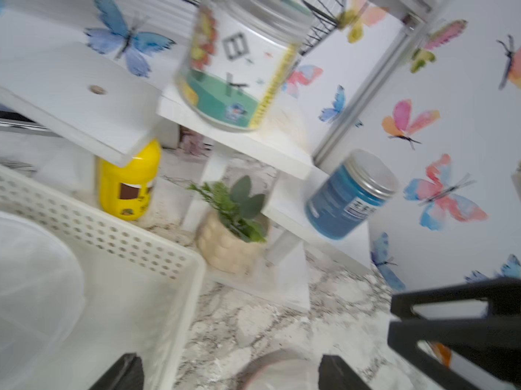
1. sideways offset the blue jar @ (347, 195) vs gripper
Right by 12.6 centimeters.
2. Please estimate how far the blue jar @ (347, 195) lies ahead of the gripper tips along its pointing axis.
18.7 centimeters.
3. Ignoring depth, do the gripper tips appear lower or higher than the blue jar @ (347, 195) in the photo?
Lower.
